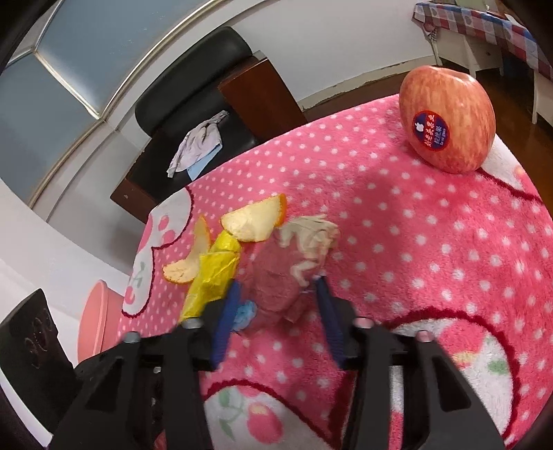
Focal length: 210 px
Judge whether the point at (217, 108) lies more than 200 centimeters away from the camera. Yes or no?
No
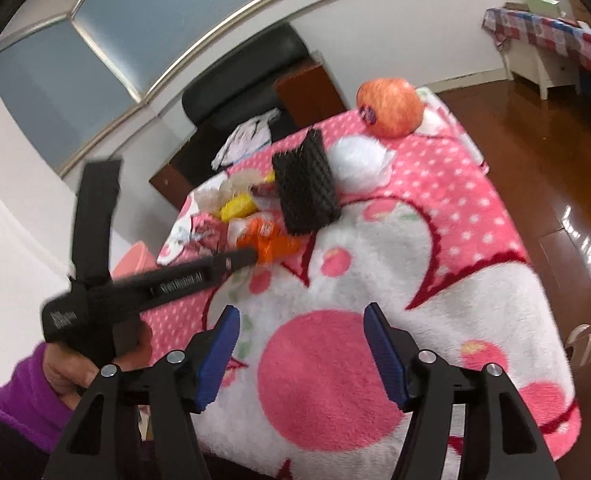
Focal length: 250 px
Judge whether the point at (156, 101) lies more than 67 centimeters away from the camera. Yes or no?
Yes
